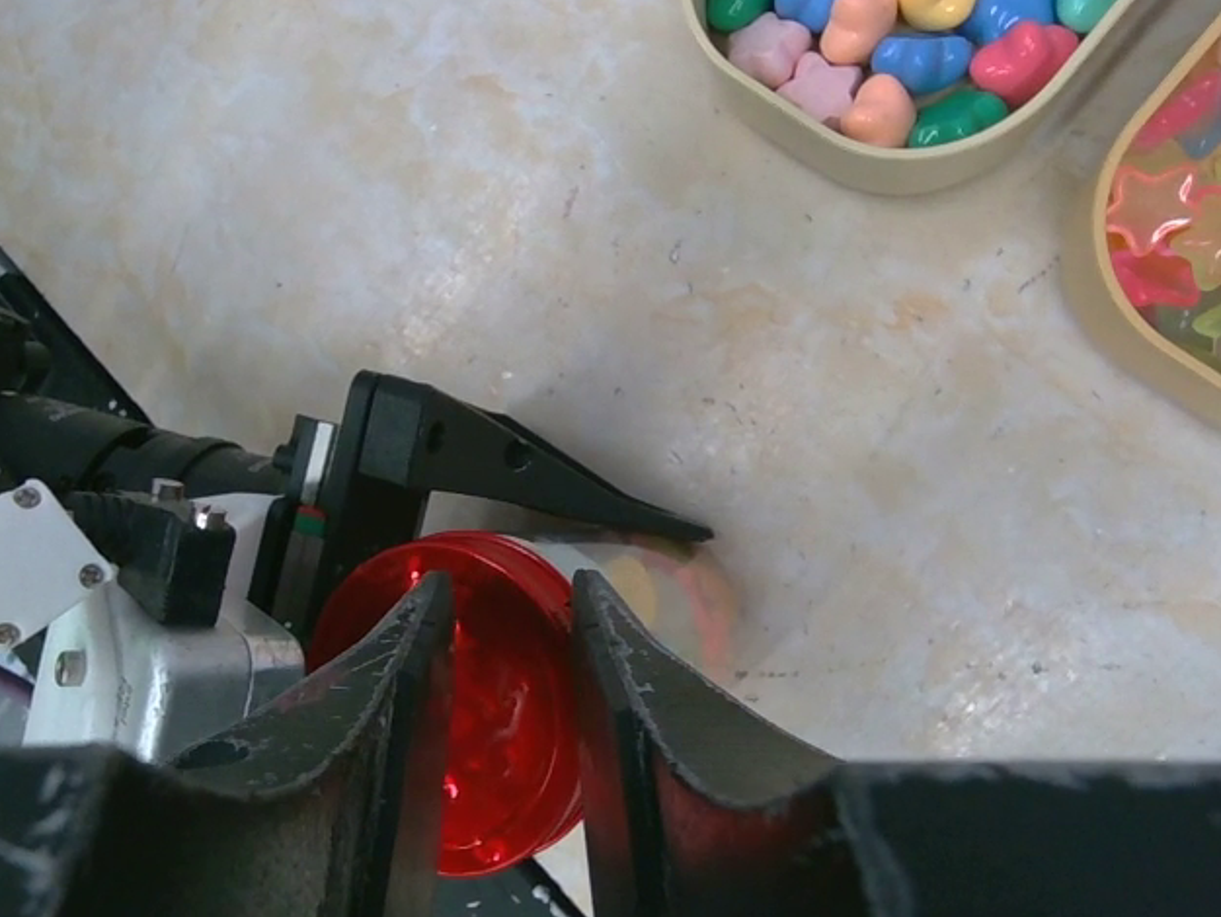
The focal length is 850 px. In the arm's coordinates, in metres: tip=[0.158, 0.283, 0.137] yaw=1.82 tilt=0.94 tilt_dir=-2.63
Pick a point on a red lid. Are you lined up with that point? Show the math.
Red lid: pixel (513, 757)
Going straight down, the gripper lands at: (517, 587)
Offset right in the image ≈ -0.001 m
Offset up in the image ≈ -0.031 m
Image right, in the arm's axes = (cos(yaw), sin(yaw)) = (cos(1.82), sin(1.82)) = (-0.247, 0.969)
Image up, in the arm's axes = (-sin(yaw), cos(yaw)) = (-0.969, -0.247)
Move = offset right × image right + offset up × image up = -0.001 × (-0.247, 0.969) + (-0.031) × (-0.969, -0.247) = (0.030, 0.007) m
New position = tip + move = (0.158, 0.283) + (0.030, 0.007) = (0.188, 0.290) m
Distance to move = √(0.030² + 0.007²) = 0.031 m
Lined up (within 0.02 m)? 0.031 ≥ 0.02, so no
